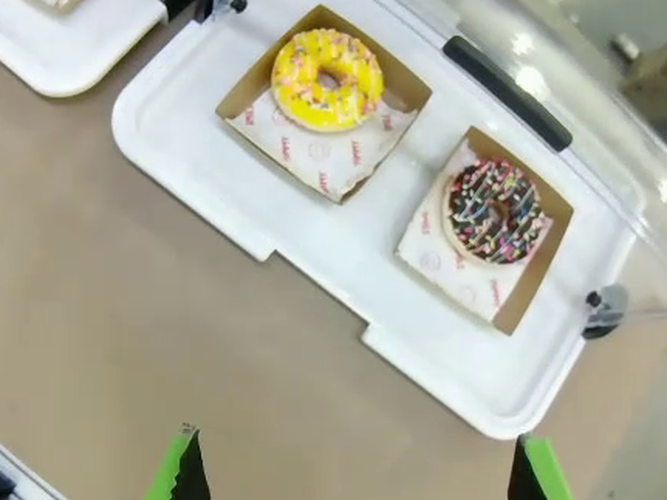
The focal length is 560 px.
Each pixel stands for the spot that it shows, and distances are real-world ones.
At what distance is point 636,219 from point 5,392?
49.0cm

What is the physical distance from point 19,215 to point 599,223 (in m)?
0.55

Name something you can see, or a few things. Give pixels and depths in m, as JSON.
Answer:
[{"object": "yellow donut", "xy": [327, 78], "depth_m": 0.473}, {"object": "sprinkled dark donut", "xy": [492, 206], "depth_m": 0.482}]

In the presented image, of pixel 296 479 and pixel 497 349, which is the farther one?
pixel 497 349

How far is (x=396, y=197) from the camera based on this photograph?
19.14 inches

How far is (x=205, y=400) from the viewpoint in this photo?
434 millimetres

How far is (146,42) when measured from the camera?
18.11 inches

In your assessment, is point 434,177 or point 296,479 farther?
point 434,177

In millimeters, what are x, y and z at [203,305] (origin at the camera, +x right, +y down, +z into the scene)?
(-105, 44, 445)

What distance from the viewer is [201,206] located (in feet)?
1.41

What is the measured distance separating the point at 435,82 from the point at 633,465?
155.3cm

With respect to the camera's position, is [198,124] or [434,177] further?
[434,177]

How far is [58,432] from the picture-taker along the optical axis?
40.3 cm

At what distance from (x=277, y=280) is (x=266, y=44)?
20.9cm

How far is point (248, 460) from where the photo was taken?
0.43 meters

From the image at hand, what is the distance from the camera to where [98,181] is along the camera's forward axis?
1.439ft

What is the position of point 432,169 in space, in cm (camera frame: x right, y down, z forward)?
(8.9, -7.3, 49.8)

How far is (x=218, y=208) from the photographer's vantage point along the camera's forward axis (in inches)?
17.07
